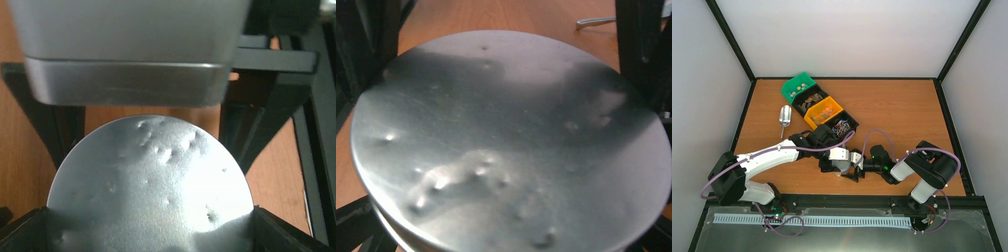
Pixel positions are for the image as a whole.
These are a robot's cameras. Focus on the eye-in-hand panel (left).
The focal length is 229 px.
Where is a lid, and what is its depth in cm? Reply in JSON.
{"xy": [149, 198], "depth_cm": 8.9}
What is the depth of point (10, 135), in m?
0.208
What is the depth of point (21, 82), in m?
0.100
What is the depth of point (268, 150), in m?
0.186
